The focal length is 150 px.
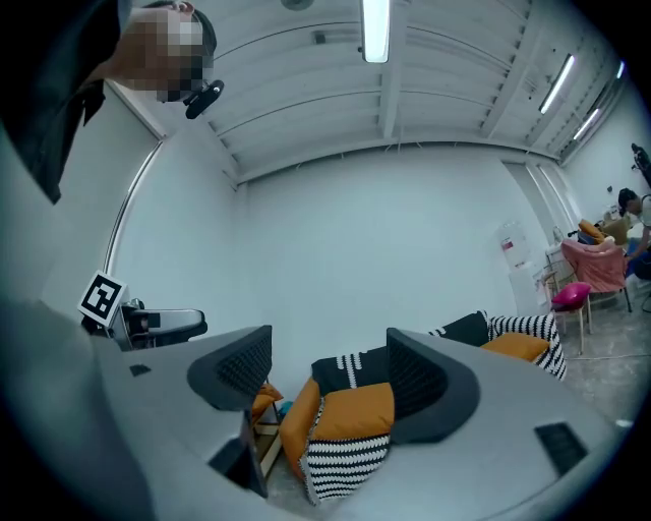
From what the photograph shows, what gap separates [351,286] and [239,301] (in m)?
1.04

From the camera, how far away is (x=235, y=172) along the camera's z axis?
1.60 m

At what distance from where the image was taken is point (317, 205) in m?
1.51

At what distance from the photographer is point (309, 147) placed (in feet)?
5.20

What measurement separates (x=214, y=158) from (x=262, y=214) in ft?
2.93

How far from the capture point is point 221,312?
1.07m

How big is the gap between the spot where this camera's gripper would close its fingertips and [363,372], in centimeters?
116.5

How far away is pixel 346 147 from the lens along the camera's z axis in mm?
1525

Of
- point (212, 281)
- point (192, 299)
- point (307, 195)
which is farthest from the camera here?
point (307, 195)

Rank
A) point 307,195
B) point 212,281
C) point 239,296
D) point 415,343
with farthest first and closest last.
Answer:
point 307,195 → point 239,296 → point 212,281 → point 415,343

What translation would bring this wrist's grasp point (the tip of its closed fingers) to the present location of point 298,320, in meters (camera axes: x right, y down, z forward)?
(-0.213, 0.456, 1.099)

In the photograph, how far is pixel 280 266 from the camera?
1372 millimetres

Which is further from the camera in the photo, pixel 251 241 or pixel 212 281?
pixel 251 241

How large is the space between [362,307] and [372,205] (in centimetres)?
96.3

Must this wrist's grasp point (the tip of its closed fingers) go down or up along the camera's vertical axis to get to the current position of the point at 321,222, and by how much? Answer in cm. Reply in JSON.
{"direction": "up", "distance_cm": 39.5}

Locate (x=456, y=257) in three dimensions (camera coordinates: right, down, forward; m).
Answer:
(1.188, -0.002, 1.154)

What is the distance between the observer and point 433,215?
4.275 feet

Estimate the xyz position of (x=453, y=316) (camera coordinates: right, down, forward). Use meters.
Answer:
(1.061, 0.489, 1.018)

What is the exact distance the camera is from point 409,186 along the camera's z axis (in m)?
1.43

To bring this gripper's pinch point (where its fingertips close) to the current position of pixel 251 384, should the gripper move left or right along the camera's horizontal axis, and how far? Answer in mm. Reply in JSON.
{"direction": "left", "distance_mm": 31}

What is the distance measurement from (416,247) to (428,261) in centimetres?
15.7

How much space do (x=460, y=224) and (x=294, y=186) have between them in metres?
1.81

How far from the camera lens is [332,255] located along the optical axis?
4.369 ft

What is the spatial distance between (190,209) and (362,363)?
179.8 centimetres

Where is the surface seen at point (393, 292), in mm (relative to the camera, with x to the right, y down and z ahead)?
(545, 277, 1167)

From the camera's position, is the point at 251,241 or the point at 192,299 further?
the point at 251,241

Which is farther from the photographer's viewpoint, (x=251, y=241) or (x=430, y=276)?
(x=251, y=241)
